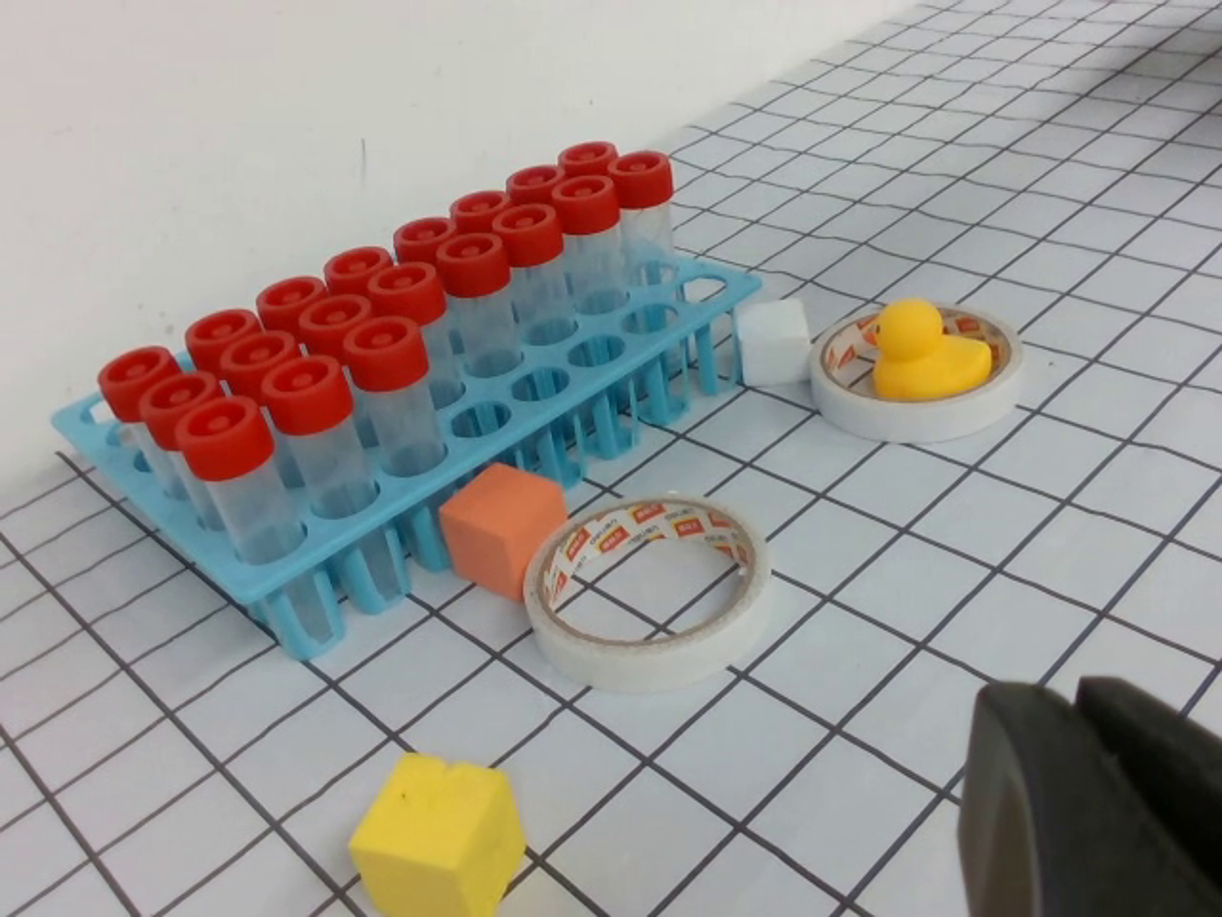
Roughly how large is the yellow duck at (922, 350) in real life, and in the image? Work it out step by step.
Real size: about 4.8 cm
Opposite edges: (879, 350), (990, 350)
Size in the image = 990 - 879 = 111 px
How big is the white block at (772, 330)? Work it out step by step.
Real size: about 4.0 cm
Opposite edges: (769, 302), (779, 383)
Size in the image = sqrt((779 - 769)^2 + (383 - 302)^2) = 82 px
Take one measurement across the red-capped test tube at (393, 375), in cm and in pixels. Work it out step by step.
Real size: about 6.3 cm
Opposite edges: (374, 318), (425, 470)
Size in the image = sqrt((425 - 374)^2 + (470 - 318)^2) = 160 px
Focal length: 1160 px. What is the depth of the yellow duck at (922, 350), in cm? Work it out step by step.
Distance from the camera = focal length * real size / size in the image = 1160 * 4.8 / 111 = 50.2 cm
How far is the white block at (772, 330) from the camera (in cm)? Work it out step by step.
Distance from the camera = focal length * real size / size in the image = 1160 * 4.0 / 82 = 56.6 cm
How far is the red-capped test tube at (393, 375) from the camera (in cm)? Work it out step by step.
Distance from the camera = focal length * real size / size in the image = 1160 * 6.3 / 160 = 45.7 cm
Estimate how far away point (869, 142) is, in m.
0.79
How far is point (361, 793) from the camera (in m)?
0.39
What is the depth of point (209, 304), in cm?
63.5
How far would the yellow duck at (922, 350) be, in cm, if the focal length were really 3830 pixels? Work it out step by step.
Distance from the camera = focal length * real size / size in the image = 3830 * 4.8 / 111 = 165.6 cm
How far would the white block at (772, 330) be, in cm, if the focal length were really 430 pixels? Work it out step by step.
Distance from the camera = focal length * real size / size in the image = 430 * 4.0 / 82 = 21.0 cm
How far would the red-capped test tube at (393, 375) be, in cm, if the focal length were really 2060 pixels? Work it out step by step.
Distance from the camera = focal length * real size / size in the image = 2060 * 6.3 / 160 = 81.1 cm
